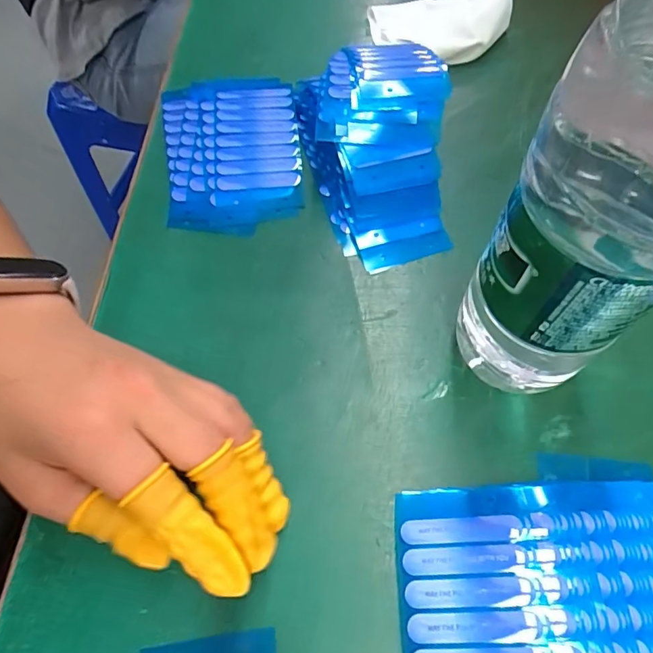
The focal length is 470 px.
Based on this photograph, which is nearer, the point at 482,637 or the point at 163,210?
the point at 482,637

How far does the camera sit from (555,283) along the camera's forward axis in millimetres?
149

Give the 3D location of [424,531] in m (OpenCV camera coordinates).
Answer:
(0.044, 0.090, 0.205)

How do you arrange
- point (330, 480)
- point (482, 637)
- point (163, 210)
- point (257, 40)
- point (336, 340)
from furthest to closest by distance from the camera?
point (257, 40), point (163, 210), point (336, 340), point (330, 480), point (482, 637)

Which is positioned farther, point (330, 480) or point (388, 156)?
point (388, 156)

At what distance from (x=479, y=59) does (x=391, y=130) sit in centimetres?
14.6

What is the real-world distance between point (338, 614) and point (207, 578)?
0.064 metres

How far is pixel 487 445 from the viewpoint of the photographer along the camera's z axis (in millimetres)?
229

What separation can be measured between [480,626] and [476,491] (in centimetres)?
5.4

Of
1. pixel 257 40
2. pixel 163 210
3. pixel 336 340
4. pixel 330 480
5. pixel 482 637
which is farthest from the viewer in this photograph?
pixel 257 40

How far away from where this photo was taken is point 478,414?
0.237 m

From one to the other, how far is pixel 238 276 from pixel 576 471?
0.206 metres

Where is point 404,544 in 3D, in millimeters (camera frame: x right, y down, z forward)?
(35, 95, 204)

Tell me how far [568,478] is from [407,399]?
0.084m

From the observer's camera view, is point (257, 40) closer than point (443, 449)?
No

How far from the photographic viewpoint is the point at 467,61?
355 millimetres

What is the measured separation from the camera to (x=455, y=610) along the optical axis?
0.615 feet

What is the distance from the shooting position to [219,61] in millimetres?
515

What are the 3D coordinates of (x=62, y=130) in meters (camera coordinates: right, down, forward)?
(-0.457, -0.343, 0.848)

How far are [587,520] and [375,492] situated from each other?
9.3 centimetres

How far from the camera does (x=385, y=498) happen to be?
22.0 cm

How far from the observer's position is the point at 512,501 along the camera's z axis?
20.7 centimetres

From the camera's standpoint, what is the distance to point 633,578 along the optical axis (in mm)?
187
